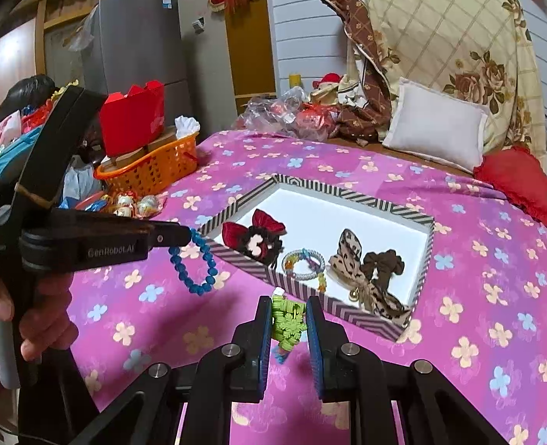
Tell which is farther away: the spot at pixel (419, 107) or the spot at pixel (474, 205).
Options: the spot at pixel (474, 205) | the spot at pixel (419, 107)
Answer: the spot at pixel (419, 107)
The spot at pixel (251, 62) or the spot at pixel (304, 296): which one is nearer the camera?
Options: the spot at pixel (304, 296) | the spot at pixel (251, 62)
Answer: the spot at pixel (304, 296)
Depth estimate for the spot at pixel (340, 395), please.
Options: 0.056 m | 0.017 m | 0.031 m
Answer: 0.056 m
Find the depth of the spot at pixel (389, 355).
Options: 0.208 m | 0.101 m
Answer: 0.208 m
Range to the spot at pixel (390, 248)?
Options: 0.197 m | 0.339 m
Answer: 0.339 m
